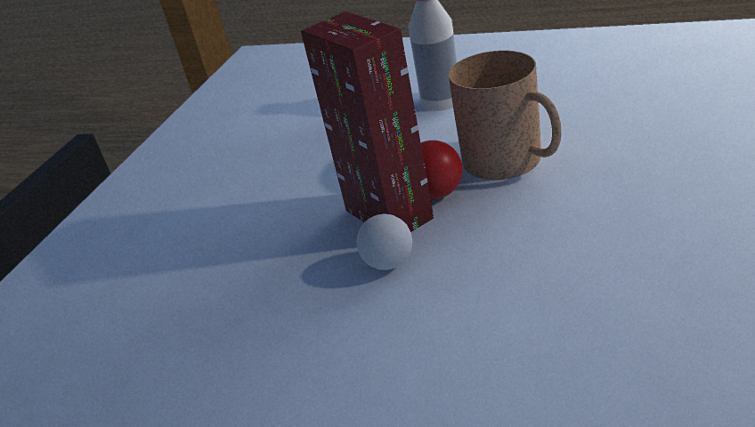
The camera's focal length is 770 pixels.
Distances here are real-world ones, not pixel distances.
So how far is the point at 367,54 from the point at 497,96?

Approx. 179 mm

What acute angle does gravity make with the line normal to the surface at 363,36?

Approx. 0°

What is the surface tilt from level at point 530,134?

Approx. 89°

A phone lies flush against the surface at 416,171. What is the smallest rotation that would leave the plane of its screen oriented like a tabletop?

Approx. 90°

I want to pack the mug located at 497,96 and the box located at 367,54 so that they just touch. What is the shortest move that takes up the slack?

Approx. 84 mm

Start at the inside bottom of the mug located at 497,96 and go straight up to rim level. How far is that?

Approx. 114 mm

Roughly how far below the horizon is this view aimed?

Approx. 34°

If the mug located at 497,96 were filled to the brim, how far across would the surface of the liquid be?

Approx. 94 mm

